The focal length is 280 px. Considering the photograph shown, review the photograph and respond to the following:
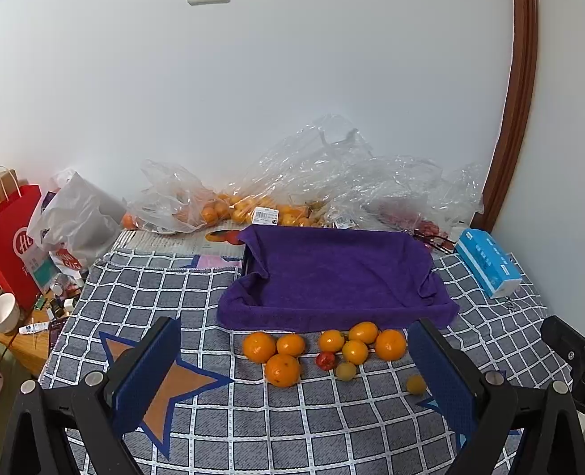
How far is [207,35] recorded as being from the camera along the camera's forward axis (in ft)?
1.417

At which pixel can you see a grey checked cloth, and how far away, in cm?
[255, 432], 23.6 cm

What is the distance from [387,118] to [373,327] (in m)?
0.463

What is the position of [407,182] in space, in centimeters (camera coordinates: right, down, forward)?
(20.5, -9.9, 45.7)

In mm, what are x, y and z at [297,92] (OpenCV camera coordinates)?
(10, -305, 522)

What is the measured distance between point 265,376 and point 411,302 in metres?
0.266

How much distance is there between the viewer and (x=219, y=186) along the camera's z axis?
24.54 inches

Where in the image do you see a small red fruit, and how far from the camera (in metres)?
(325, 360), 0.312 metres

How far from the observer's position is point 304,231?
51.9cm

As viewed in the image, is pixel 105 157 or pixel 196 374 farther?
pixel 105 157

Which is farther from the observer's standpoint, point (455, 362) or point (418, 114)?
point (418, 114)

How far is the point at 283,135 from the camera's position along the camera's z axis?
1.878 feet

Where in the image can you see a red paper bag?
(9, 244)

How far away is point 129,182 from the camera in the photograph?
591mm

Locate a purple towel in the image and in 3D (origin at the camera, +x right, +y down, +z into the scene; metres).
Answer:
(334,275), at (0.072, 0.065, 0.465)

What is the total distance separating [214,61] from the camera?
0.468 m

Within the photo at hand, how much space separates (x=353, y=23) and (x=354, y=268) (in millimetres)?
506

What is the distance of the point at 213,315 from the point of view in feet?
1.190

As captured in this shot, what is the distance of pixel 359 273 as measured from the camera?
1.549 ft

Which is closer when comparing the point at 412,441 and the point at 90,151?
the point at 412,441

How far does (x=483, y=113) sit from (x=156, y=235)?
855 mm
